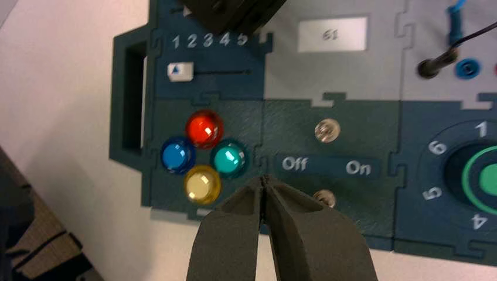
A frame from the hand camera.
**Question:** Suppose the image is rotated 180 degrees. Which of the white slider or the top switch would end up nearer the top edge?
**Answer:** the top switch

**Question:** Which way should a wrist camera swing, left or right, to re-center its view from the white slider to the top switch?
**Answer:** right

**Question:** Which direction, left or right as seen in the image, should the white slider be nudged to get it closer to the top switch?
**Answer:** right

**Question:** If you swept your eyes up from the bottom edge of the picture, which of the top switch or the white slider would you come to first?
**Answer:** the top switch

